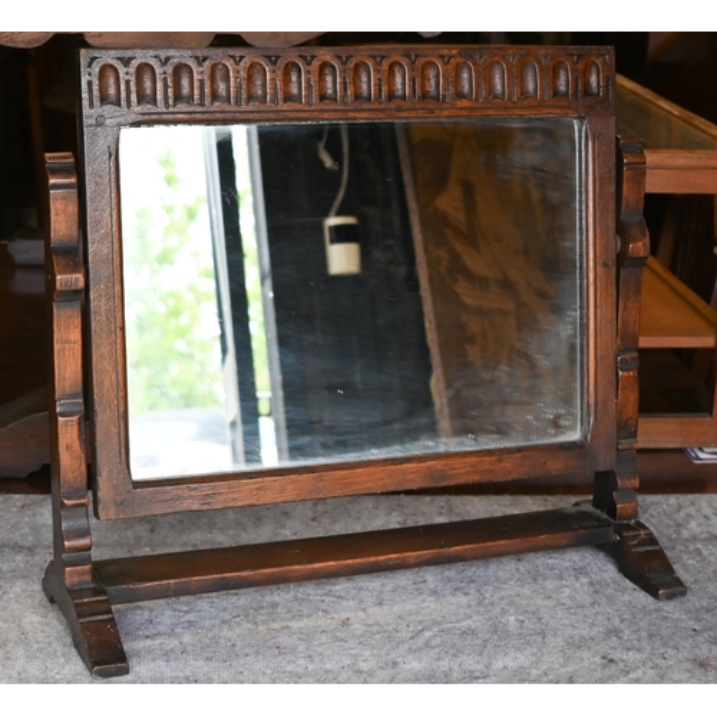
Camera-to-swing dressing table mirror at (340, 306) range? (Unit: feet)

about 5 ft

What's the depth of the carved arcaded frieze at (344, 81) in this frame? (Unit: feet)

about 5 ft

Measure how far the swing dressing table mirror at (340, 306) and the mirror support upright at (69, 436) are from each other. (Unit: feet)

about 1 ft

